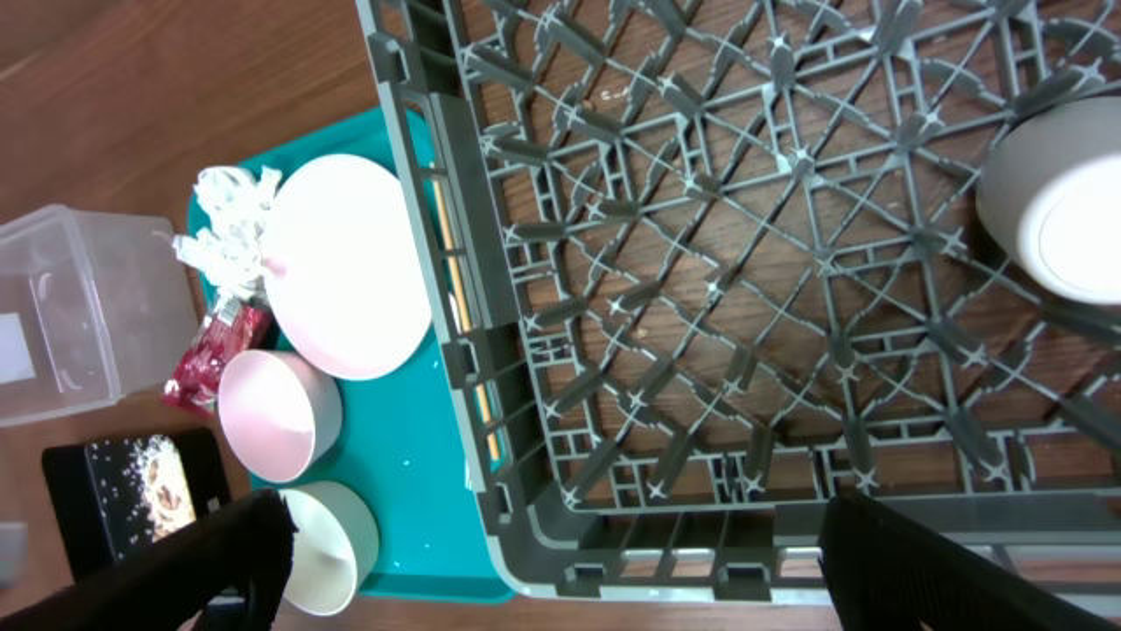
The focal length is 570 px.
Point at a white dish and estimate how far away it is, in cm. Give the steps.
Position in the image: (347, 297)
Edges: (315, 161), (367, 377)
Size in the image = sqrt((367 - 315)**2 + (377 - 161)**2) = 222 px
Physical size ~ 18.2 cm
Distance from the camera = focal length * physical size / size in the image = 570 * 18.2 / 222 = 46.7 cm
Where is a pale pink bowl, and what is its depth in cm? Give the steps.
Position in the image: (277, 395)
Edges: (280, 353), (280, 482)
Size in the image = 482 - 353 = 129 px
Physical size ~ 11.7 cm
Distance from the camera = focal length * physical size / size in the image = 570 * 11.7 / 129 = 51.7 cm
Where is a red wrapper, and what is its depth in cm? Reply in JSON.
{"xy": [235, 323], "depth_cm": 51.4}
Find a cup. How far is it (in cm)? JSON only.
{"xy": [333, 586], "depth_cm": 52.3}
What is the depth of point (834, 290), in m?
0.336
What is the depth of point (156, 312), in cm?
53.7
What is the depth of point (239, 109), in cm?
51.6
